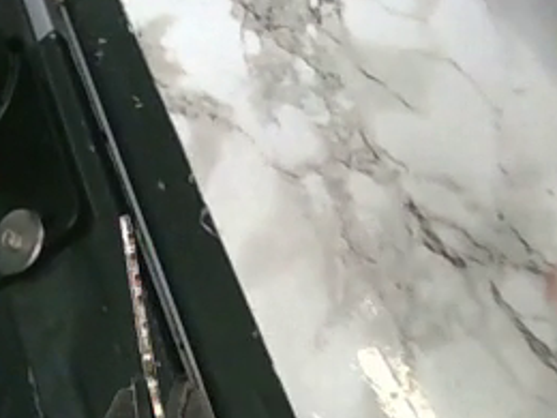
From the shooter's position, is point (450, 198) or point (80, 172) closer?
point (450, 198)

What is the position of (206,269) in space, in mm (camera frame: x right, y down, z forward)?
(-28, 23, 317)

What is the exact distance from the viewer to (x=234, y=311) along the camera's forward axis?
305mm

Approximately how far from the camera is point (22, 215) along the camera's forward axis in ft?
1.18

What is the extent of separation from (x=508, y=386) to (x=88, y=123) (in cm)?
21.5

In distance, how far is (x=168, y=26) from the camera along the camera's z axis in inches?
14.42

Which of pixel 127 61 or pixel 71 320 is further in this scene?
pixel 127 61

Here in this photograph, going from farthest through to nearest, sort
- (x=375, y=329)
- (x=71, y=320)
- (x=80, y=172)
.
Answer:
(x=80, y=172)
(x=71, y=320)
(x=375, y=329)

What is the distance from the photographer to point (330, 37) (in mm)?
322

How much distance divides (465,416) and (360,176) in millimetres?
90

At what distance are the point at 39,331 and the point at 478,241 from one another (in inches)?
7.15

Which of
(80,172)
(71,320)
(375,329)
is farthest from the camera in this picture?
(80,172)

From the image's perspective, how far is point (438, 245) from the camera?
0.27 meters

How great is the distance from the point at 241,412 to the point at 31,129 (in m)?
0.17

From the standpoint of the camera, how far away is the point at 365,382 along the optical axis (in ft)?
0.89

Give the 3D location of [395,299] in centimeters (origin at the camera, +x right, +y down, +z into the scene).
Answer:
(3.7, 3.0, 27.5)

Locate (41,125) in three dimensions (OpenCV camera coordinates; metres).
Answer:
(-0.106, -0.037, 0.373)

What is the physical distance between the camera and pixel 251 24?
343 mm

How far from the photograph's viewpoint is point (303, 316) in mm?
289

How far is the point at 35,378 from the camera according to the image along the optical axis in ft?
1.09

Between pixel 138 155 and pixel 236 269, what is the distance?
0.08 metres
